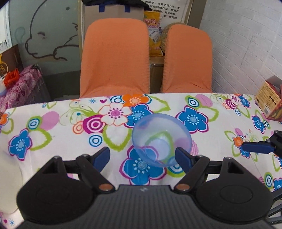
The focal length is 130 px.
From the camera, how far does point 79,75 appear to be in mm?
1185

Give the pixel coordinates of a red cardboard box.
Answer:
(269, 103)

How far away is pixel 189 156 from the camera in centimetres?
11.3

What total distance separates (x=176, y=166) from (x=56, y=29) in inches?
52.20

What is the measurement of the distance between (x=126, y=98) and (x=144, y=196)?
0.286 m

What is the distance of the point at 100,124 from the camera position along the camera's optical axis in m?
0.259

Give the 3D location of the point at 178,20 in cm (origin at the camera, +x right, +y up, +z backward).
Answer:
(30.2, 88.8, -94.3)

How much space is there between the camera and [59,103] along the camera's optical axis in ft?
0.925

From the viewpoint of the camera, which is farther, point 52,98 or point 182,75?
point 52,98

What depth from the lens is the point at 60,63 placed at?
3.351ft

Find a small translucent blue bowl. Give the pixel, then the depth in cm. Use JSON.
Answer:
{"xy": [161, 139], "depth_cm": 23.3}

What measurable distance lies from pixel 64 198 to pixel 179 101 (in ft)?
1.092

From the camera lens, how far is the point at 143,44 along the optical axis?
0.599m

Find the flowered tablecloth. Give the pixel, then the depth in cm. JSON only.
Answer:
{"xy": [61, 134], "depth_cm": 22.8}

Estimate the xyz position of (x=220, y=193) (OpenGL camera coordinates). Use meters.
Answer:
(0.037, -0.038, -0.049)

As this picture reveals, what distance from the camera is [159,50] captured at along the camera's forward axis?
1.012m

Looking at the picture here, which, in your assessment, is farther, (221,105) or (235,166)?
(221,105)

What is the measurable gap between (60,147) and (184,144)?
228 mm

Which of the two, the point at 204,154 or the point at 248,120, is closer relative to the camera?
the point at 204,154

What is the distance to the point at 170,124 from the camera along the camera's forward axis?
23.6 cm
